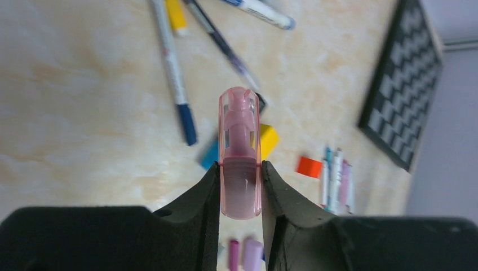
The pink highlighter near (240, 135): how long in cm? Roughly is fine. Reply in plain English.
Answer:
The estimate for the length of the pink highlighter near (240, 135) is 8 cm.
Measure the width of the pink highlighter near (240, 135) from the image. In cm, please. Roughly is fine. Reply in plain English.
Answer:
The estimated width of the pink highlighter near (240, 135) is 2 cm.
